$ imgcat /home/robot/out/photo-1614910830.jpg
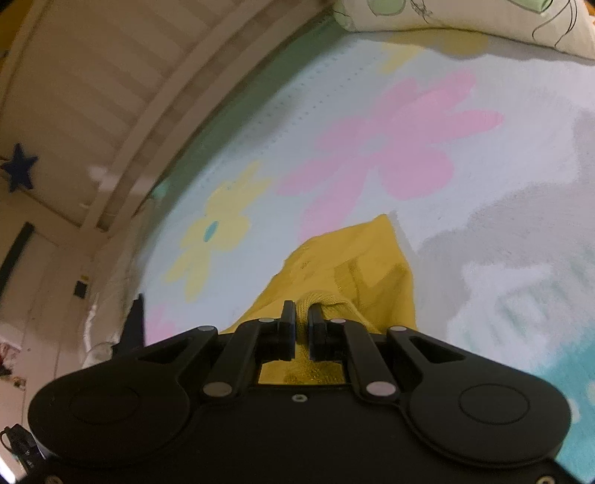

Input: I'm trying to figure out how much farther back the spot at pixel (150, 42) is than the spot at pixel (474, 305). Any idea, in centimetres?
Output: Roughly 50.0 cm.
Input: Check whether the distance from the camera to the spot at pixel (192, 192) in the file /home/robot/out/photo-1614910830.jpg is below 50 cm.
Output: No.
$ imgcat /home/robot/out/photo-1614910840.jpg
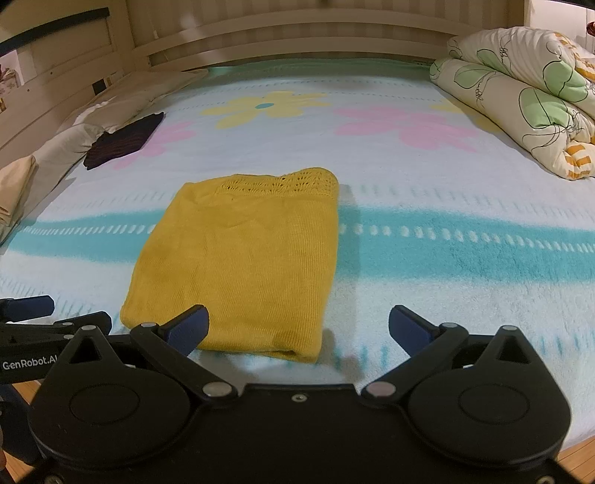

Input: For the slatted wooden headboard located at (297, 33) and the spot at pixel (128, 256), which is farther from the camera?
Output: The slatted wooden headboard located at (297, 33), by depth.
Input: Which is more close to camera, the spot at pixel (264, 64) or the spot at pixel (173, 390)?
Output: Going with the spot at pixel (173, 390).
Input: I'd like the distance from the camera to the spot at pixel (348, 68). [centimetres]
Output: Maybe 89.4 cm.
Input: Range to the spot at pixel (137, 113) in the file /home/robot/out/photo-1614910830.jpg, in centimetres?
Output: It's about 83.1 cm away.
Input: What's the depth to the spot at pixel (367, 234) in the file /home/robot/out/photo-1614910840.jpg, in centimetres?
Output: It's 29.6 cm away.
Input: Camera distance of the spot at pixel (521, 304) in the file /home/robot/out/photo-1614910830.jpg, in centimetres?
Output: Around 14.3 cm.
